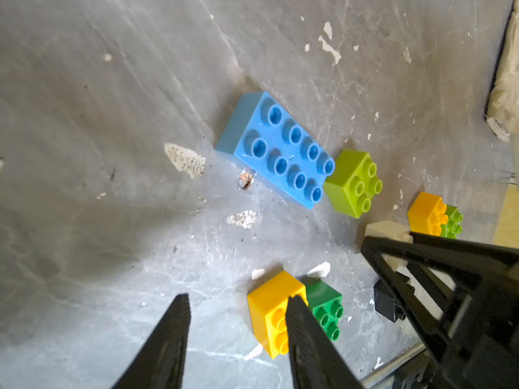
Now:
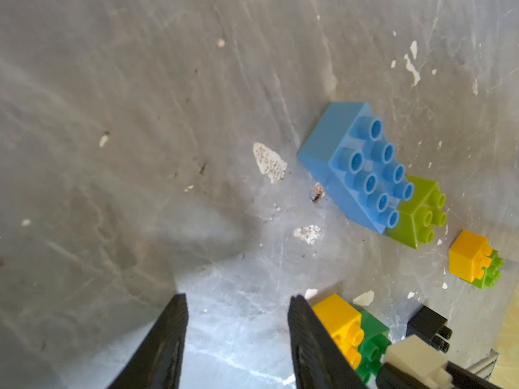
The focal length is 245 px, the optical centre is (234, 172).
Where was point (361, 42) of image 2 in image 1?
[265, 32]
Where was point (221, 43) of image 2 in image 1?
[108, 57]
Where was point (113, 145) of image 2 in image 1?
[10, 168]
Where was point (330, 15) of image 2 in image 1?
[225, 12]
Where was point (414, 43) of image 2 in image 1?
[327, 24]
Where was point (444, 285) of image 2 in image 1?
hidden
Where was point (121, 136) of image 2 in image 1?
[17, 159]
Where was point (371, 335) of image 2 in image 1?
[322, 304]
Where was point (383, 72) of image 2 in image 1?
[296, 57]
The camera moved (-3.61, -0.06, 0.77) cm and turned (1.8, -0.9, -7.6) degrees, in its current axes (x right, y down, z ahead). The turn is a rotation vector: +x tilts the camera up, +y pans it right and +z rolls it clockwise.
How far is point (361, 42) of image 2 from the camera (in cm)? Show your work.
Match in image 1: (265, 32)
Lens distortion: small, but non-square pixels can throw off triangulation
Depth ≈ 12.2 cm
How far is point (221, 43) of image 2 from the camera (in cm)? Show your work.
Match in image 1: (108, 57)
Lens distortion: small, but non-square pixels can throw off triangulation
Depth ≈ 8.7 cm
